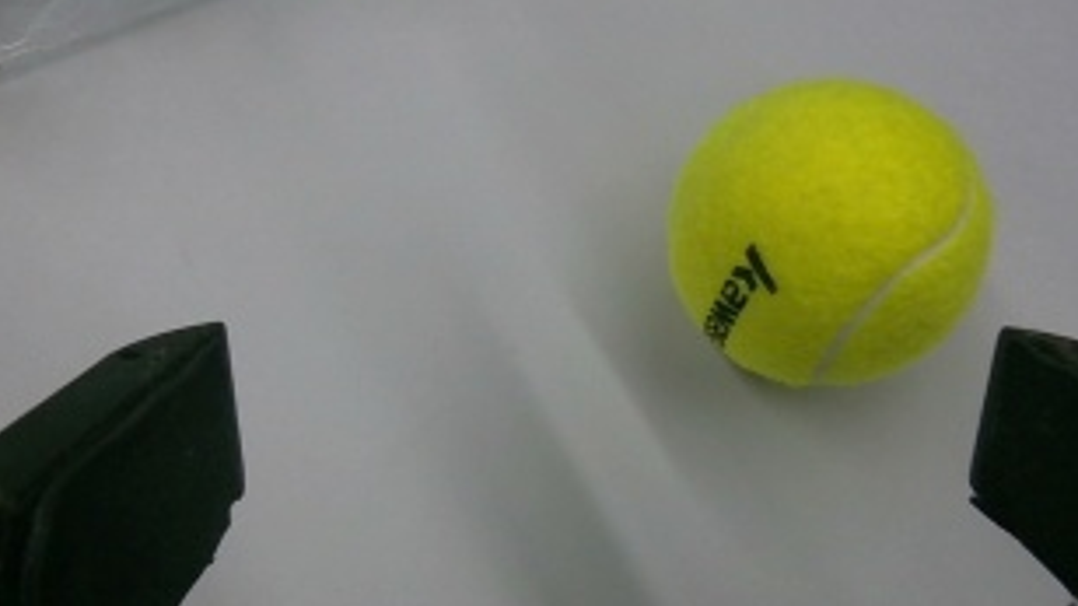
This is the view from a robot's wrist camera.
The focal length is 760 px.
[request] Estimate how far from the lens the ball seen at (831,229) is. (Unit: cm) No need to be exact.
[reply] 13
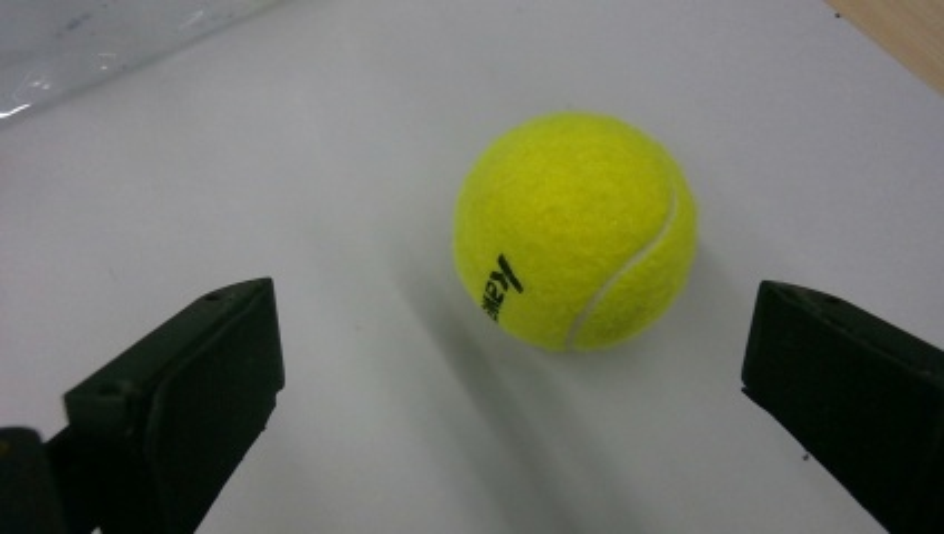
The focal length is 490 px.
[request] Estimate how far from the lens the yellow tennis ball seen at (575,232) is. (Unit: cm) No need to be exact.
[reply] 10
